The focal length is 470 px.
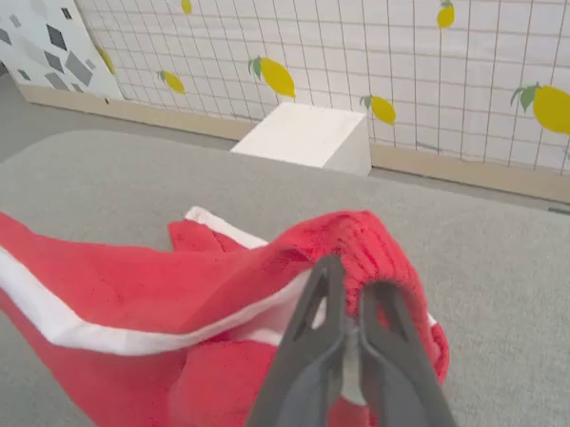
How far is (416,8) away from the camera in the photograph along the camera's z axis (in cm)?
80.7

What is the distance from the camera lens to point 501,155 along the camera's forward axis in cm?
89.3

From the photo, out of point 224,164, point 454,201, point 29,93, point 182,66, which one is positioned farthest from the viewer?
point 29,93

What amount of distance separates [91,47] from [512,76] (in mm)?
1115

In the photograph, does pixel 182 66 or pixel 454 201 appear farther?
pixel 182 66

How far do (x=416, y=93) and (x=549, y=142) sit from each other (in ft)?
0.872

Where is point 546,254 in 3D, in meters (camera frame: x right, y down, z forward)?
(0.215, 0.034, 0.364)

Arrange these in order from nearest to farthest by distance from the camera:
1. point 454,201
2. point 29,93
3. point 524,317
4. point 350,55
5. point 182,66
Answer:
point 524,317 < point 454,201 < point 350,55 < point 182,66 < point 29,93

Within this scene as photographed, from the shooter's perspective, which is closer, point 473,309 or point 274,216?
point 473,309

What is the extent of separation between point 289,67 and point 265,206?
64.7cm

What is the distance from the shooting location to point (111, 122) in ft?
5.057

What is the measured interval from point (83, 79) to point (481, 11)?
119.6 centimetres

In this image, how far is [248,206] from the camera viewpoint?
1.582ft

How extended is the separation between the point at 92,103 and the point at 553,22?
133.9 centimetres

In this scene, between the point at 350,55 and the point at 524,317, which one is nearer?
the point at 524,317

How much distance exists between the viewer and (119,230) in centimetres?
48.7

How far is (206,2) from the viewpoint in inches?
41.36

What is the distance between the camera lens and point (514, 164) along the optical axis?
2.925 ft

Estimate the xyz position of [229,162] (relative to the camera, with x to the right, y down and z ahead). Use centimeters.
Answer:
(-6.1, -6.0, 56.0)

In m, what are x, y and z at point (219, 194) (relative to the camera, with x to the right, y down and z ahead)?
(-0.067, -0.020, 0.509)

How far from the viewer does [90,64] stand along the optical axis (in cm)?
142.3

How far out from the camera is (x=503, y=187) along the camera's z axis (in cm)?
93.4

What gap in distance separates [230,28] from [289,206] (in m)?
0.722
